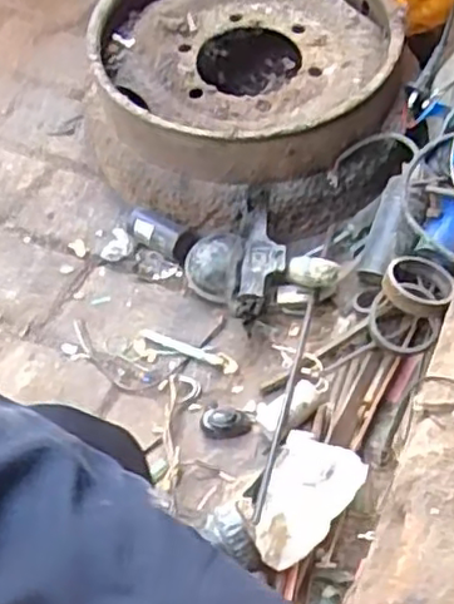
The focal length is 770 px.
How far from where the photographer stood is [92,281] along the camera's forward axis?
101.5cm

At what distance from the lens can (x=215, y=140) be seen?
0.91 m

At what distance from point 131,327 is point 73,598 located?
68.1cm

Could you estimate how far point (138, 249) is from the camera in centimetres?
101.2

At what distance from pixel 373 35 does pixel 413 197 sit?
0.908ft

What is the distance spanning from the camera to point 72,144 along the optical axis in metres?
1.17

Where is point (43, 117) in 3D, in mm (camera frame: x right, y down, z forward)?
(-271, -279, 1219)

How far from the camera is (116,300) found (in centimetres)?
98.5

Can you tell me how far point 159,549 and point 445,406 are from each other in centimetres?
44.0

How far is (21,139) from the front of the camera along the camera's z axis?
1196 mm

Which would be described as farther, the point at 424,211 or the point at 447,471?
the point at 424,211

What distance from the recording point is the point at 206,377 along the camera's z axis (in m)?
0.90

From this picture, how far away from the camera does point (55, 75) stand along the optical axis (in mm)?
1306

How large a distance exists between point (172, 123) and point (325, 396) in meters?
0.37

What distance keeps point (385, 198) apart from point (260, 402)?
0.29m

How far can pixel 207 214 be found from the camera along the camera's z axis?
0.99 metres

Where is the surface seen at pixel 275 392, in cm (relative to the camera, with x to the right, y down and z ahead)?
(5.6, 10.3, 86.7)

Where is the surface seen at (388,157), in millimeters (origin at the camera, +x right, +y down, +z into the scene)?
(212, -189, 992)

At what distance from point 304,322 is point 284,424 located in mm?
157
